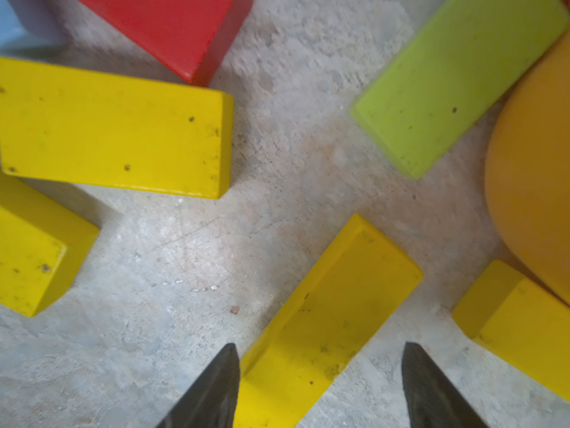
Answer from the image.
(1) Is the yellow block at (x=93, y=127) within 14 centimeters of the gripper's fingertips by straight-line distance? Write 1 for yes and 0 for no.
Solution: 1
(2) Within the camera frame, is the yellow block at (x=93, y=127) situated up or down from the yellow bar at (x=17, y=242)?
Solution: Up
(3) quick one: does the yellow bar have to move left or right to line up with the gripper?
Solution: Right
